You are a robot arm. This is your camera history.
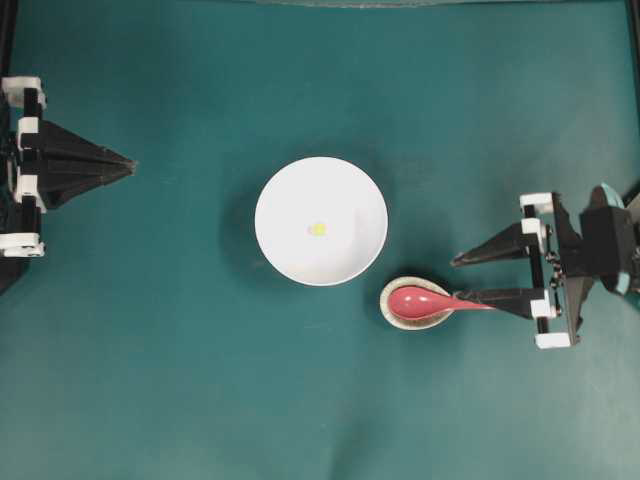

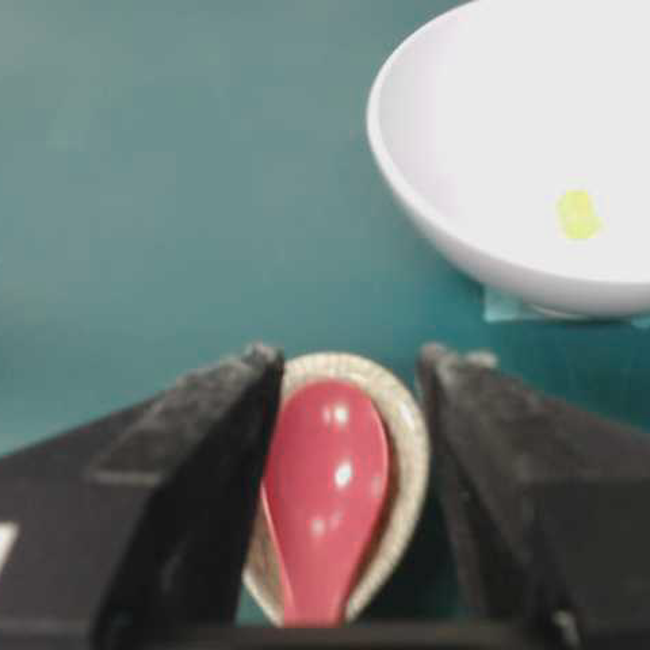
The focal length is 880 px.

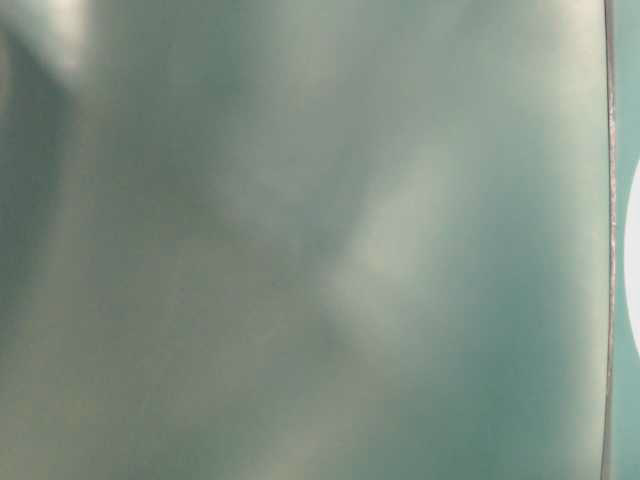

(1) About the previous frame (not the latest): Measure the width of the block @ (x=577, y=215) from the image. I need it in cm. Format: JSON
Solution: {"answer_cm": 1.4}
